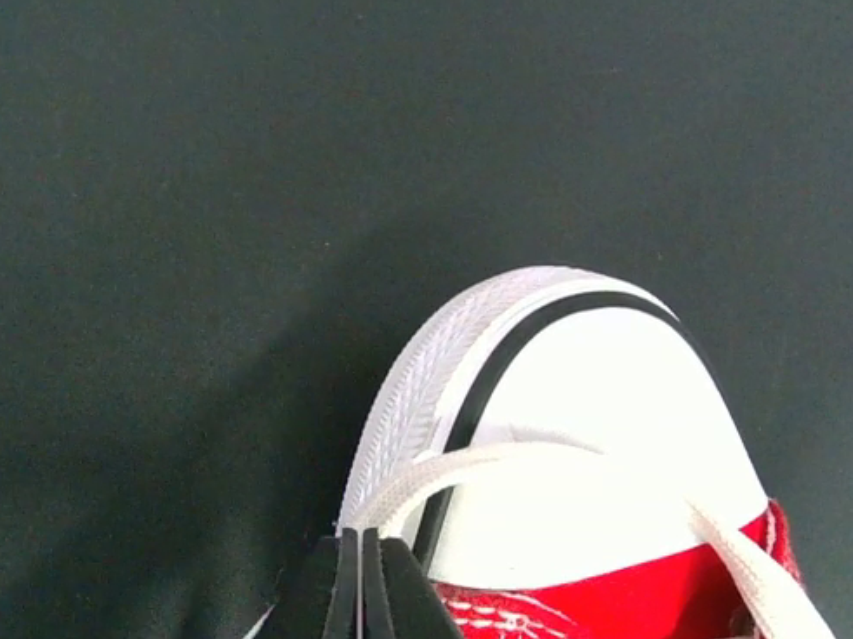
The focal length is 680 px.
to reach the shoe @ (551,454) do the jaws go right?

Yes.

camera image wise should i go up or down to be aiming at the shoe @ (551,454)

up

